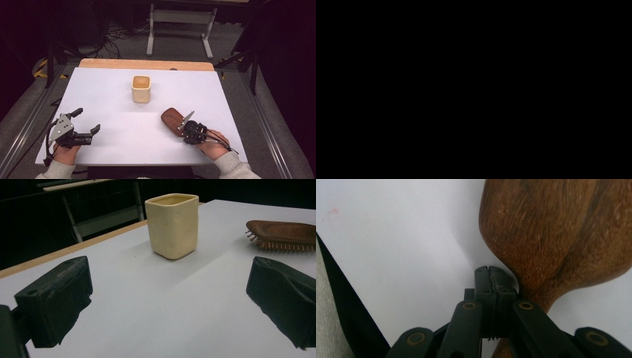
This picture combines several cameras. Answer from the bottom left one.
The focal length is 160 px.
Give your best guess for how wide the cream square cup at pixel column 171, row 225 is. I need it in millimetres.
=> around 98 mm
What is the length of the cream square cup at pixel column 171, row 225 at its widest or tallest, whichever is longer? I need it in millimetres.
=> around 140 mm
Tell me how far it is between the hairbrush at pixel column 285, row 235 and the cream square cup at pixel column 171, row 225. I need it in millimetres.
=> around 224 mm
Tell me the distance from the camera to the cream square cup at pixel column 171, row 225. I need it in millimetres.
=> around 281 mm
